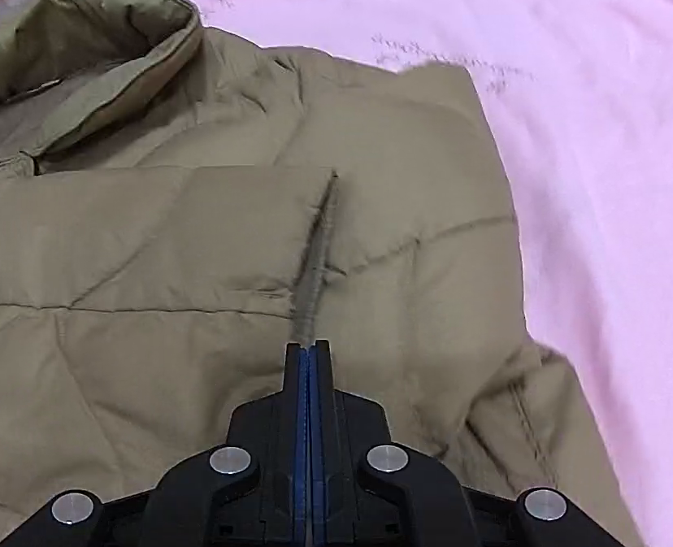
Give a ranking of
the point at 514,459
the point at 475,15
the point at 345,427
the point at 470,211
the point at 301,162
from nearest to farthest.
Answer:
1. the point at 345,427
2. the point at 514,459
3. the point at 470,211
4. the point at 301,162
5. the point at 475,15

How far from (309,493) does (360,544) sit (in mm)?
14

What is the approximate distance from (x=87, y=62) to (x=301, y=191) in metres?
0.196

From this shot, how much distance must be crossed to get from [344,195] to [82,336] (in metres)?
0.096

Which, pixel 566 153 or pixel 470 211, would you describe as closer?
pixel 470 211

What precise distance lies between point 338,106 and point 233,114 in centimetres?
5.5

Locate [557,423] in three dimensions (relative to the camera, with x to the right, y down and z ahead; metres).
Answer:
(0.061, 0.042, 0.126)

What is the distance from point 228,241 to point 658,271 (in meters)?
0.155

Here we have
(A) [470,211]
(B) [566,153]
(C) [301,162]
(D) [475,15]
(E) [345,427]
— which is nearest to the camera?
(E) [345,427]

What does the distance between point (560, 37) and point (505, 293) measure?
0.221 m

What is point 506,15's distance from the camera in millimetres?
287

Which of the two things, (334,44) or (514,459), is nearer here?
(514,459)

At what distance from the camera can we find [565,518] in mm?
65

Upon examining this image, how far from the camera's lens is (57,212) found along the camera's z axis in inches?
6.63

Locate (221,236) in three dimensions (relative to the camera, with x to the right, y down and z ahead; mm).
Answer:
(-35, -11, 153)

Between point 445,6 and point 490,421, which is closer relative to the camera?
point 490,421

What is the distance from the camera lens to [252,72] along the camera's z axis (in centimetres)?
24.1

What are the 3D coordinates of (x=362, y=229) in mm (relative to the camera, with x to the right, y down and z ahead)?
(8, -13, 154)

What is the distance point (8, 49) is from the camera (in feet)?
0.759

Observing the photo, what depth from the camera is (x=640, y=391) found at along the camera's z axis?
13.7 cm

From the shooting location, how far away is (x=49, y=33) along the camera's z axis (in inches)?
9.29

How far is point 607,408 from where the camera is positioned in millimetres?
138

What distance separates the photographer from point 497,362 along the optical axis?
128 millimetres
